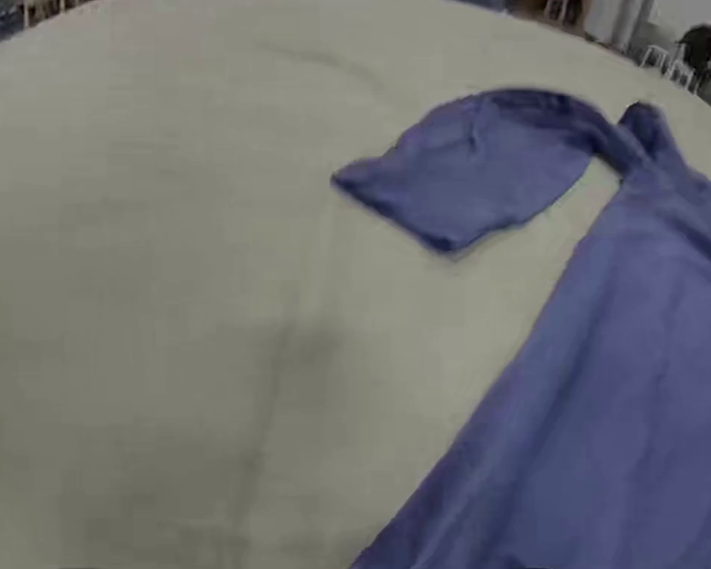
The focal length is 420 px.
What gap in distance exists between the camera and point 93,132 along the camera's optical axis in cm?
27.9

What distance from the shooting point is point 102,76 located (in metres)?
0.381

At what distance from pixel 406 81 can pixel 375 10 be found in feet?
1.279

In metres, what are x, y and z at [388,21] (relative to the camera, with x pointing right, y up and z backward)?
(0.062, 0.414, -0.595)

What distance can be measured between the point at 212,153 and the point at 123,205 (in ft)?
0.216

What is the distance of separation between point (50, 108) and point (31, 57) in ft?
1.165

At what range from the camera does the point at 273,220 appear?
0.218 meters

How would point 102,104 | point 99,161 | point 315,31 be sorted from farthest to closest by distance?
1. point 315,31
2. point 102,104
3. point 99,161

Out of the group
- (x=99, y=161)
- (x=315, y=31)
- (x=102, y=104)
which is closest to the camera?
(x=99, y=161)

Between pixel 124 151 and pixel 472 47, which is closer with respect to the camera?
pixel 124 151

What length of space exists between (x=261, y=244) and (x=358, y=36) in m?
0.425

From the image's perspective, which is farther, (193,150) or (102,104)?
(102,104)

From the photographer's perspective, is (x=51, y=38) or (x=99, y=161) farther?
(x=51, y=38)

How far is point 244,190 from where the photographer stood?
0.231 metres

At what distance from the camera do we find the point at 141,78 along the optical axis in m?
0.365

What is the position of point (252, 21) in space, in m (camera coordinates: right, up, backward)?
(-0.130, 0.384, -0.531)

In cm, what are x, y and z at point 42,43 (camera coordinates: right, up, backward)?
(-53.9, 48.8, -56.7)

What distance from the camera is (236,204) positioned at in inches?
8.81

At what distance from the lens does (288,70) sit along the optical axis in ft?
1.239

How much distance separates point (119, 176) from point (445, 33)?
0.560 metres

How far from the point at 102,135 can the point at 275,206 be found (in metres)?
0.171

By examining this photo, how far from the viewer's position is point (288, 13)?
57.9cm

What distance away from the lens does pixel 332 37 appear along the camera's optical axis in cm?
48.6
